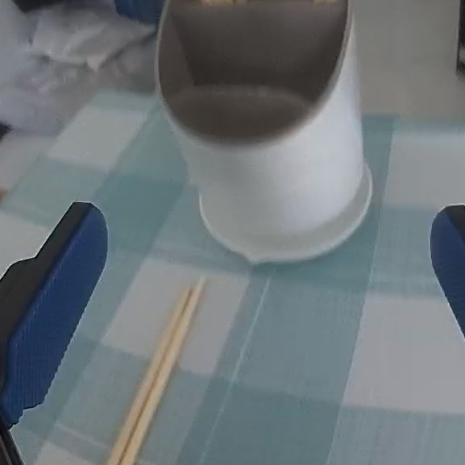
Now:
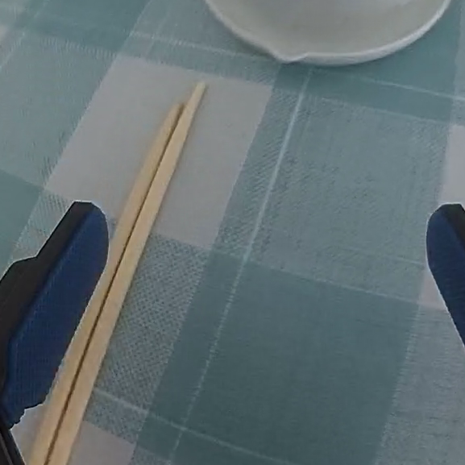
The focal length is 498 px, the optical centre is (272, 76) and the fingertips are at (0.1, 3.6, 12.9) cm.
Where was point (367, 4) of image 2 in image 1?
[304, 224]
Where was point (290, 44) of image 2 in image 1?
[259, 251]
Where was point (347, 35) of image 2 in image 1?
[296, 243]
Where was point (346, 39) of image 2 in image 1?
[296, 246]
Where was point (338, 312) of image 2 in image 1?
[291, 409]
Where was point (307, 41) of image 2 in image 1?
[270, 249]
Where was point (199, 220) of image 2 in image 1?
[203, 360]
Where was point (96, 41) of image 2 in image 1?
[131, 247]
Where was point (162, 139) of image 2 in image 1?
[178, 311]
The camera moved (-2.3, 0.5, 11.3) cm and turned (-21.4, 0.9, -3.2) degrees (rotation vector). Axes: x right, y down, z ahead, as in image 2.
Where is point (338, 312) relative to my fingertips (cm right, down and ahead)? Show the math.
Match in image 1: (291, 409)
Lens distortion: too large to triangulate
Depth ≈ 14.7 cm
Right of the camera ≈ 2.1 cm
Down from the camera ≈ 7.6 cm
Offset = (right, down, depth) - fingertips = (2.1, 7.6, 14.7) - (0.1, 3.6, 12.9) = (2.0, 4.0, 1.8) cm
Between the fingers? no
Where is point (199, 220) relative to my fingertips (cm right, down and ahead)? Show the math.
Match in image 1: (203, 360)
Lens distortion: too large to triangulate
Depth ≈ 17.1 cm
Right of the camera ≈ -2.6 cm
Down from the camera ≈ 5.2 cm
Offset = (right, down, depth) - fingertips = (-2.6, 5.2, 17.1) - (0.1, 3.6, 12.9) = (-2.7, 1.6, 4.2) cm
Between the fingers? no
